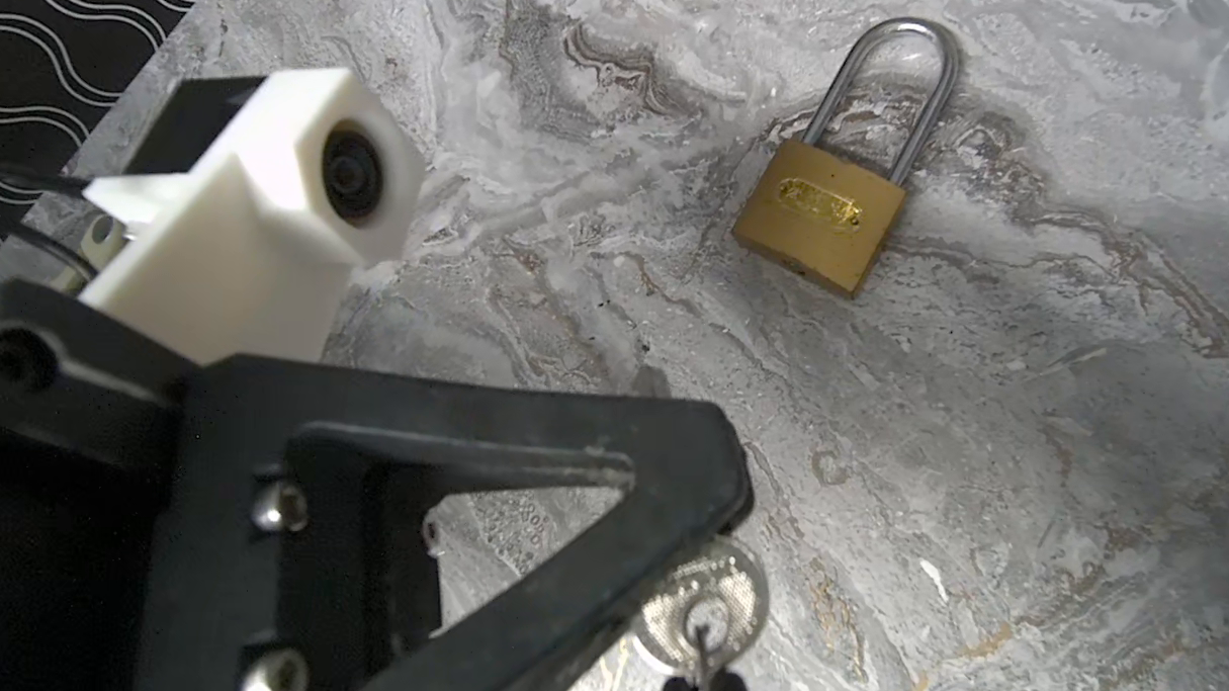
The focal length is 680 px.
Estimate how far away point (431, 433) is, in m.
0.099
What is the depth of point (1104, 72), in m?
0.271
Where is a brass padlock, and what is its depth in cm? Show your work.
Position in the image: (820, 211)
Opposite edges: (791, 267), (920, 19)
Apparent span = √((920 − 791)² + (267 − 19)²) = 280 px
Physical span ≈ 11.6 cm
Distance from the camera = focal length × physical span / apparent span = 680 × 11.6 / 280 = 28.2 cm
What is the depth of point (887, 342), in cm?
26.6
